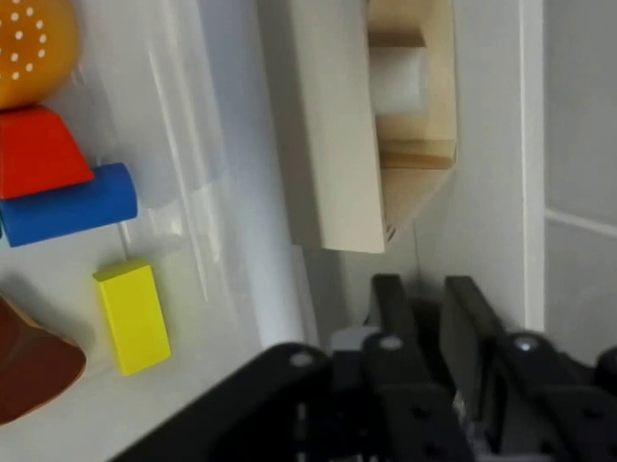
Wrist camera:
In this image, the depth of pixel 298,72 is roughly 300 mm.
In this image, the depth of pixel 188,122 is roughly 350 mm.
In this image, the depth of pixel 168,150 is roughly 347 mm.
